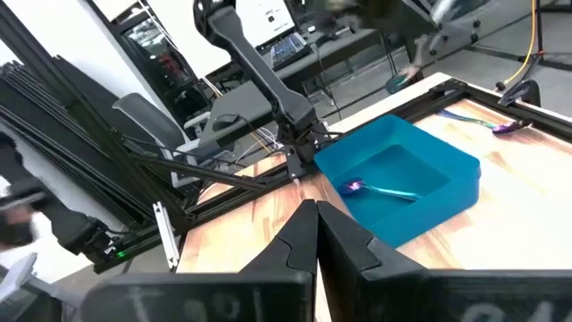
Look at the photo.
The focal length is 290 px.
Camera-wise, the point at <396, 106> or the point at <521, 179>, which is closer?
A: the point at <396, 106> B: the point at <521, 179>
B
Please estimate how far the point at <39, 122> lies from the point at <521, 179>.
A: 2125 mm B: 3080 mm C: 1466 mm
B
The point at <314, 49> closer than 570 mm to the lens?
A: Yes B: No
B
